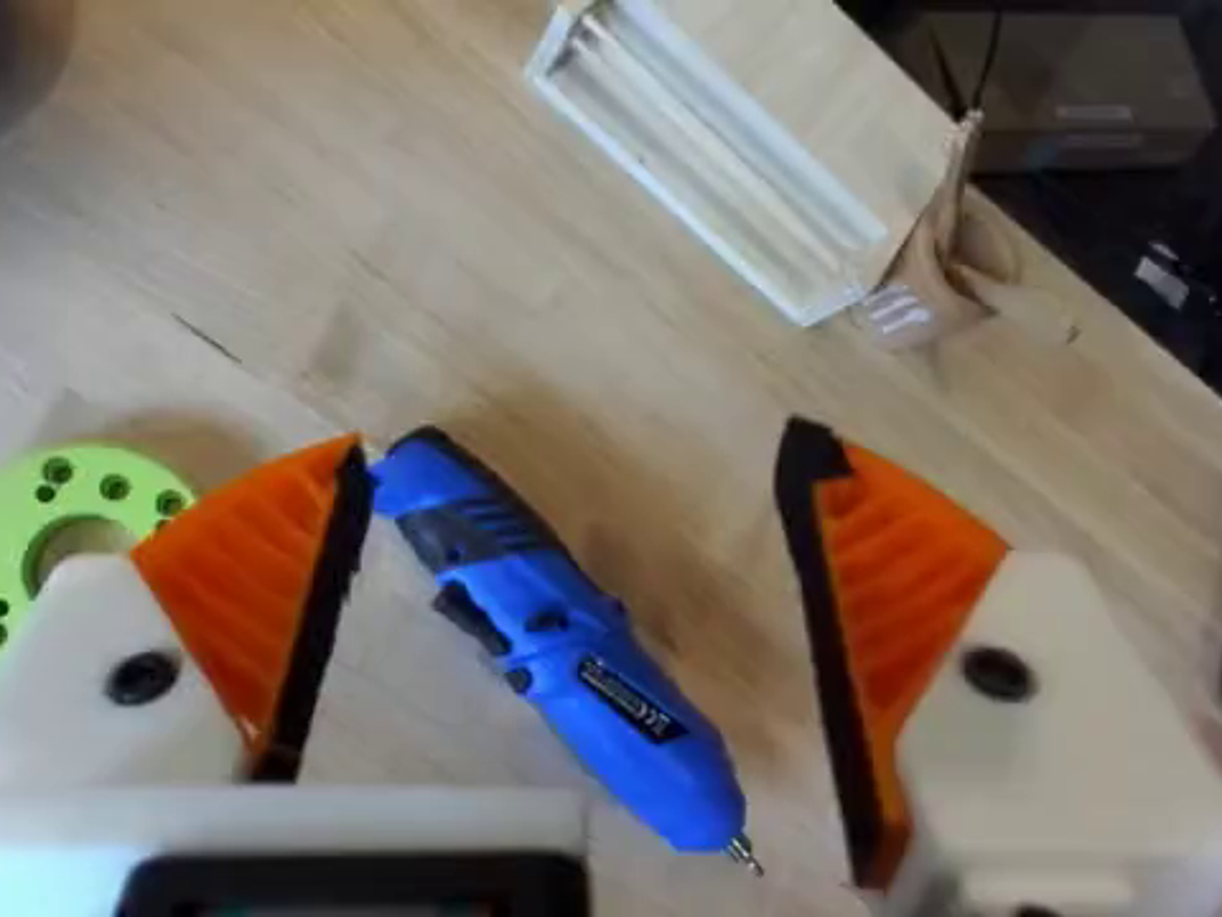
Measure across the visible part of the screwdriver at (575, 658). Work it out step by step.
Real span ≈ 4.7 cm
Edge pixels: (529, 702), (626, 612)
Span in the image = sqrt((626 - 529)^2 + (702 - 612)^2) = 132 px
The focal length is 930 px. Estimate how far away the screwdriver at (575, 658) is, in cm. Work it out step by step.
Depth = focal length * real span / span in the image = 930 * 4.7 / 132 = 33.1 cm
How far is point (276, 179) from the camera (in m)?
0.406
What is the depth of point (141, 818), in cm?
9.7
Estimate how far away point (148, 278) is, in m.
0.377
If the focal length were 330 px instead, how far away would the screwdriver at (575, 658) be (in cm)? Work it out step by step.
Depth = focal length * real span / span in the image = 330 * 4.7 / 132 = 11.8 cm
